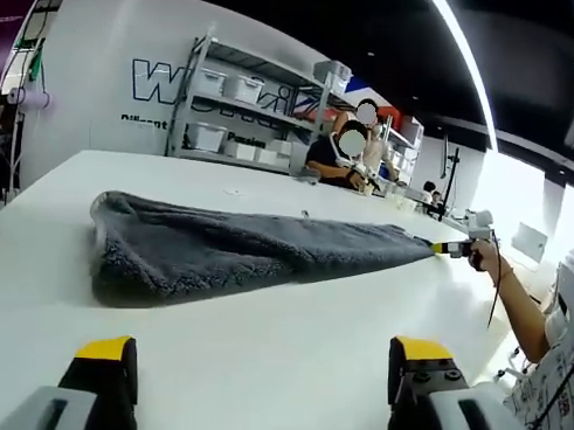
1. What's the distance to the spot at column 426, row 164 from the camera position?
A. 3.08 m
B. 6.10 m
B.
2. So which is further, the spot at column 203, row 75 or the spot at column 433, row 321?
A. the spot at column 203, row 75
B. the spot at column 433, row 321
A.
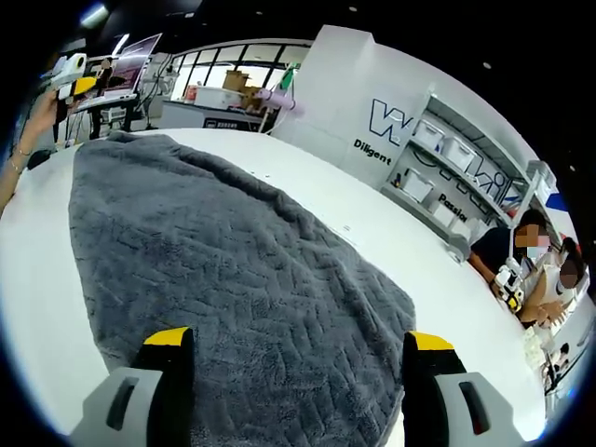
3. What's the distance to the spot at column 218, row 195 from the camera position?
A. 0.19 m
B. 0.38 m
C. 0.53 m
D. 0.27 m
D.
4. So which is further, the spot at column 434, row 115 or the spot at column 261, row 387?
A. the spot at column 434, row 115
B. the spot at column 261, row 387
A.
